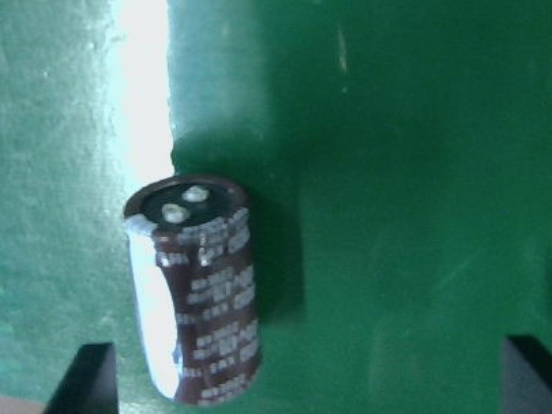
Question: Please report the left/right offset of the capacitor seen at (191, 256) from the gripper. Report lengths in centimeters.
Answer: The sideways correction needed to align the end effector with the capacitor seen at (191, 256) is 2.7 centimeters left.

